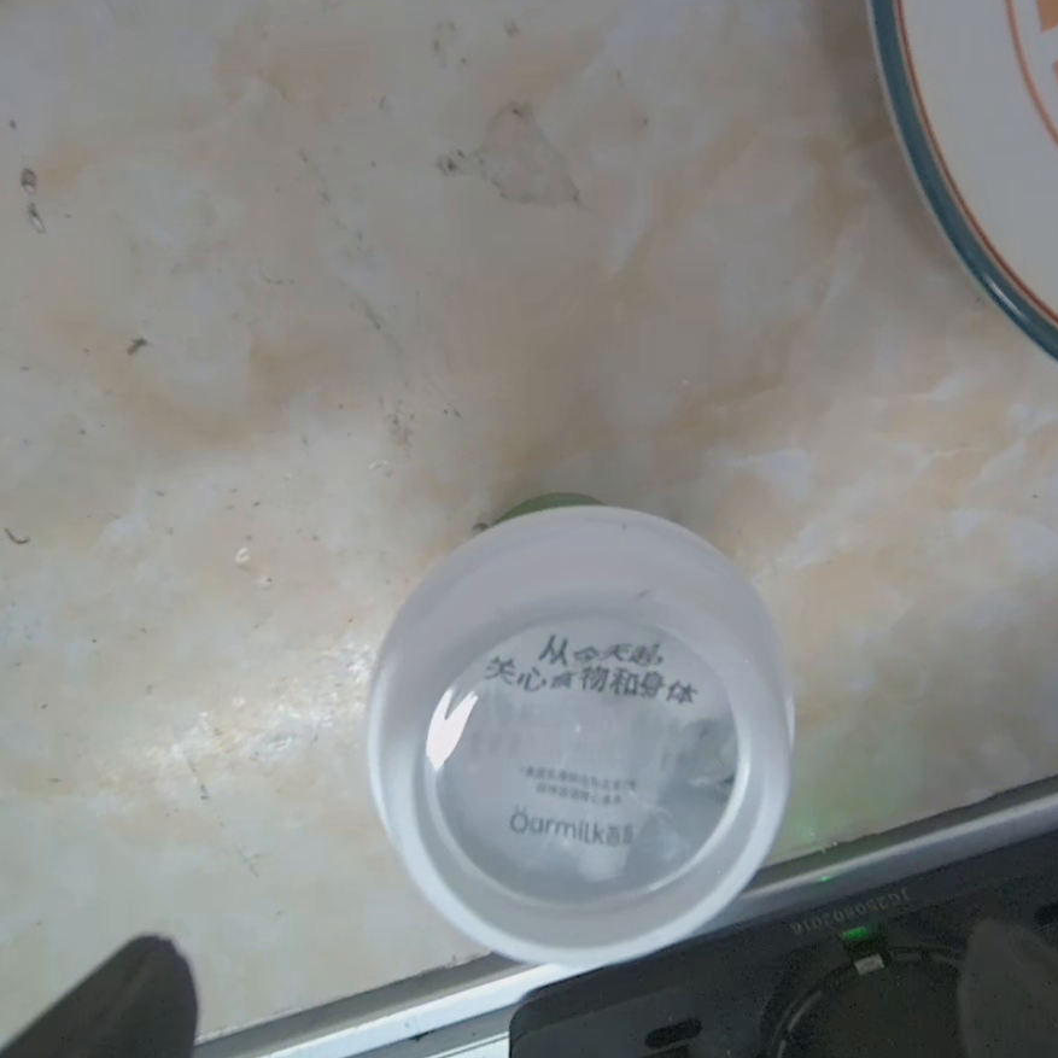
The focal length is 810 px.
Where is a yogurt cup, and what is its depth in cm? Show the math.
Position in the image: (572, 757)
Edge pixels: (526, 508), (631, 958)
Size in the image = sqrt((631 - 526)**2 + (958 - 508)**2) = 462 px
Real size ~ 7.0 cm
Distance = focal length * real size / size in the image = 810 * 7.0 / 462 = 12.3 cm
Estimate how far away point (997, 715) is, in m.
0.217
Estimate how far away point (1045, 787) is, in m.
0.226
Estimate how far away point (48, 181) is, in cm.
16.8
